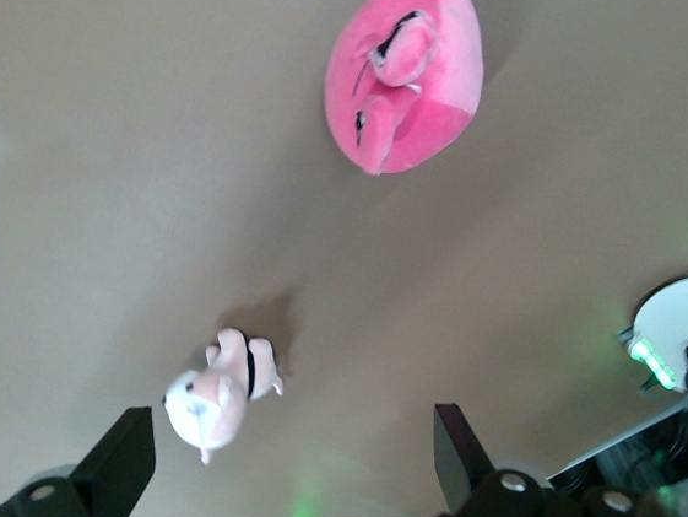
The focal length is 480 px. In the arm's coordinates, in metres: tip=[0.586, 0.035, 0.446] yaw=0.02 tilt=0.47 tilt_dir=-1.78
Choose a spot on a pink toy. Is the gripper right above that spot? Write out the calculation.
Pink toy: at (405, 65)
Going straight down, the gripper lands at: (348, 119)
Error right in the image ≈ 0.044 m
Error up in the image ≈ 0.056 m
Image right, in the arm's axes = (cos(yaw), sin(yaw)) = (cos(0.02), sin(0.02)) = (1.000, 0.020)
Image up, in the arm's axes = (-sin(yaw), cos(yaw)) = (-0.020, 1.000)
Move = error right × image right + error up × image up = 0.044 × (1.000, 0.020) + 0.056 × (-0.020, 1.000) = (0.043, 0.057) m
Goal = tip + move = (0.586, 0.035) + (0.043, 0.057) = (0.629, 0.092) m
Distance to move = √(0.043² + 0.057²) = 0.071 m
Lined up (within 0.02 m)? 0.071 ≥ 0.02, so no
